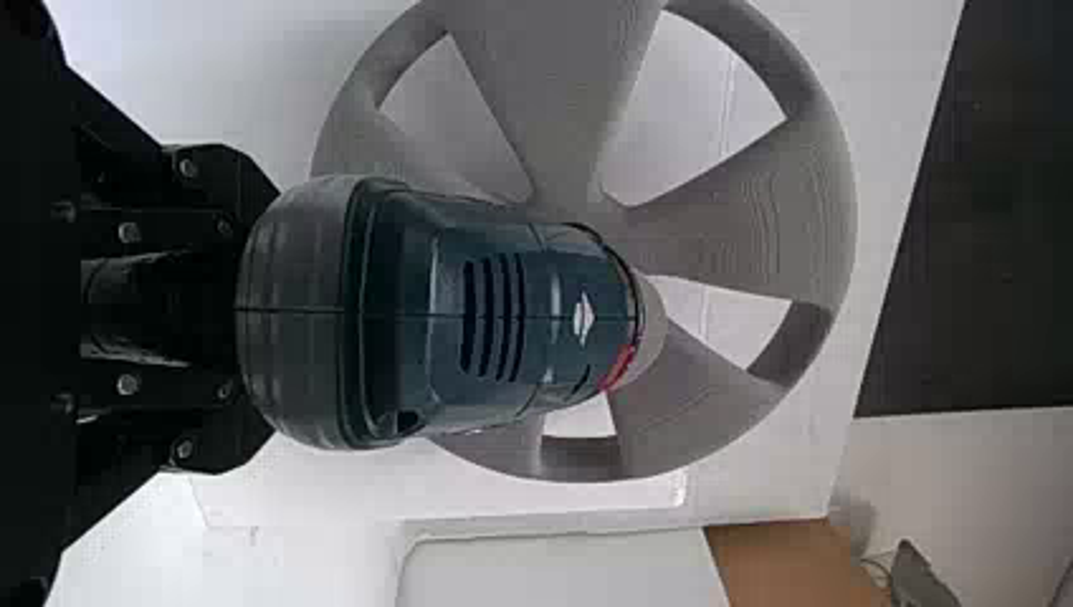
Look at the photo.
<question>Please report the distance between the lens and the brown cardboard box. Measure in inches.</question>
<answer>approx. 47.3 in</answer>
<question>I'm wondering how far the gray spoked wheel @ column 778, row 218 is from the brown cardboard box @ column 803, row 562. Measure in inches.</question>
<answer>approx. 47.8 in</answer>
